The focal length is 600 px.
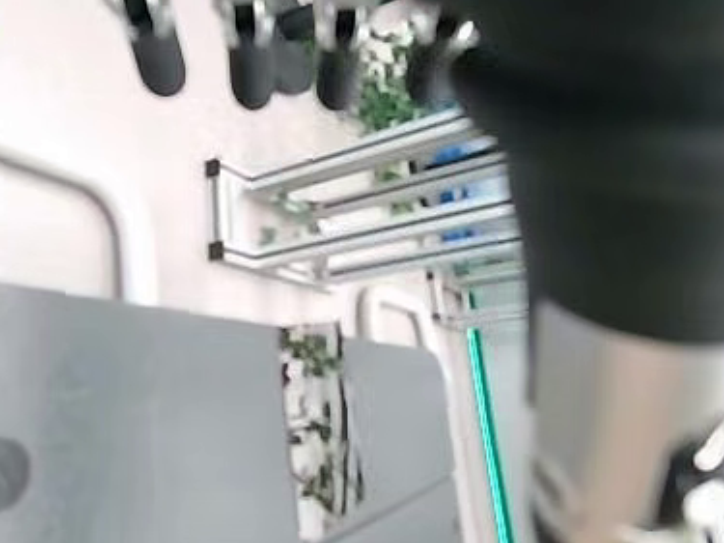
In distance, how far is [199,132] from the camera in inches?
42.44

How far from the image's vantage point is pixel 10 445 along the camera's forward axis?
7.76 inches

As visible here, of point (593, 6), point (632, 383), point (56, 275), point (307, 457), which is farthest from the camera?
point (56, 275)

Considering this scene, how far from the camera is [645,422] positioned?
8.1 centimetres

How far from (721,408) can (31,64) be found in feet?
2.940

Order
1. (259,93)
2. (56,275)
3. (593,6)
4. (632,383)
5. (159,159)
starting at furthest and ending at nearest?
(159,159) → (56,275) → (259,93) → (632,383) → (593,6)

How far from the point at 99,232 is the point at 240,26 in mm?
725

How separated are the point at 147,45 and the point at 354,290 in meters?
1.347

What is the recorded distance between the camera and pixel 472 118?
7.6 centimetres

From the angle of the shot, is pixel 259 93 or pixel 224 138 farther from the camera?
pixel 224 138

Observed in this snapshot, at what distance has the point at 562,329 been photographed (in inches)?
3.19

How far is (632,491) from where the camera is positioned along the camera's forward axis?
0.294ft

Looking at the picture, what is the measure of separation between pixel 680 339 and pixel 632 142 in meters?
0.025

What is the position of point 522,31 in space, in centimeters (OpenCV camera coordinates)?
(1.6, -2.5, 6.4)

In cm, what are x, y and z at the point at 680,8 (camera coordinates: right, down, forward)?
(2.7, -2.3, 5.5)

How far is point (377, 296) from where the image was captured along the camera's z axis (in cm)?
155.9

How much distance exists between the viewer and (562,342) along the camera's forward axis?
0.082 m

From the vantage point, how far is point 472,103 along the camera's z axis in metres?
0.074

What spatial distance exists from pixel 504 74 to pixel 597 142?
0.043 ft

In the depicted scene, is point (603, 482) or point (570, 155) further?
point (603, 482)

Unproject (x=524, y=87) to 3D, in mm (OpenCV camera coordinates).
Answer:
(17, -20, 67)

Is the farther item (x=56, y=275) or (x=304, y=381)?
(x=56, y=275)
